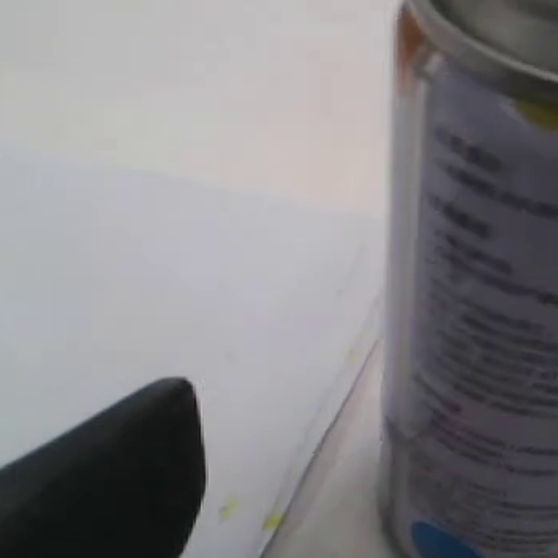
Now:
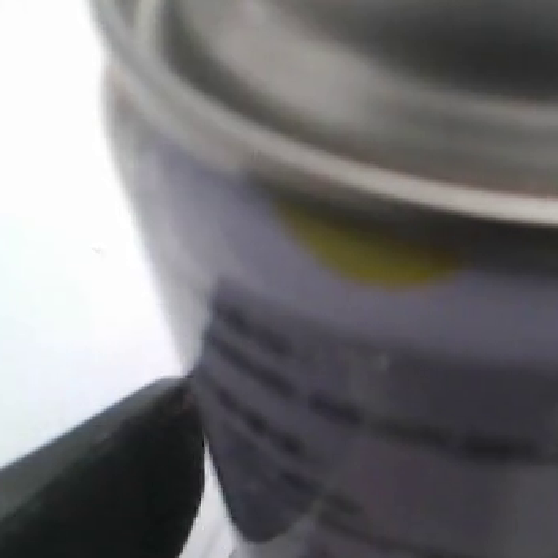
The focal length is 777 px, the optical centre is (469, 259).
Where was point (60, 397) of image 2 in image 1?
[198, 317]
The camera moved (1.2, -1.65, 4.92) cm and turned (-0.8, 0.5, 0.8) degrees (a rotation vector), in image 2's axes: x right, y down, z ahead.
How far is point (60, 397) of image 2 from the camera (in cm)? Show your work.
In image 1: (198, 317)
Lens distortion: small
Without the rotation = (198, 317) rotated by (0.8, -0.5, -0.8) degrees = (191, 310)
Shift in x = 191 - 60 = 131 px
Pixels from centre = 191 - 469 = -278 px
Depth = (focal length * move right - pixels from centre * move ahead) / shift = (777 * 1.2 - (-278) * 4.92) / 131 = (932.4 - (-1367.76)) / 131 = 2300.16 / 131 = 17.6 cm
